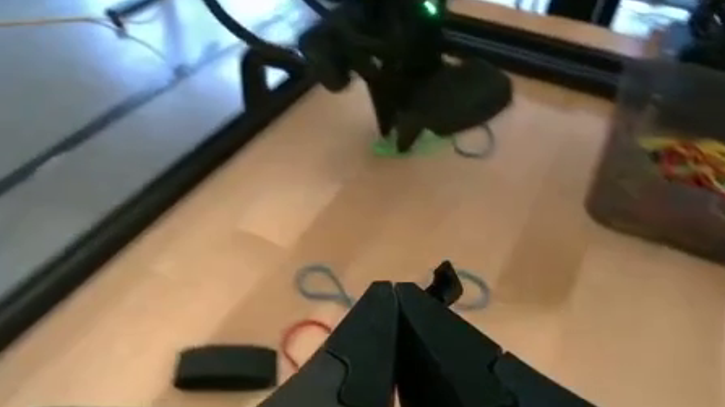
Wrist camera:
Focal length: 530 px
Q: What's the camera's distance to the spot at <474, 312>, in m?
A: ~0.348 meters
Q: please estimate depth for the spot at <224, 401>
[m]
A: ~0.288 meters
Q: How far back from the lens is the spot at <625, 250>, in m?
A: ~0.398 meters
